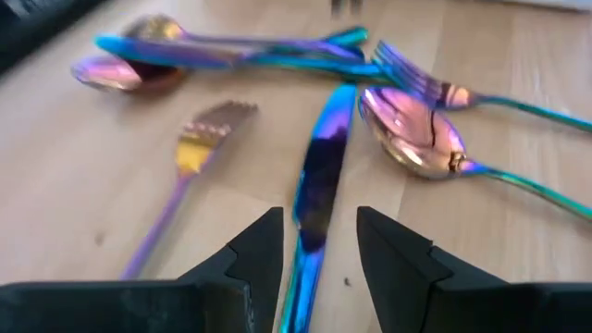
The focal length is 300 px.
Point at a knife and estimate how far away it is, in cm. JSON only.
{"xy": [324, 160], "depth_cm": 15.4}
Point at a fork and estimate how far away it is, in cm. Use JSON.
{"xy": [445, 95], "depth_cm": 17.7}
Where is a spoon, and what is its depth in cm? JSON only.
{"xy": [420, 139], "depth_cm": 14.9}
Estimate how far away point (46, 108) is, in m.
0.204
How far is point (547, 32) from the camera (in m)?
0.208
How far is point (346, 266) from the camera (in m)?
0.131
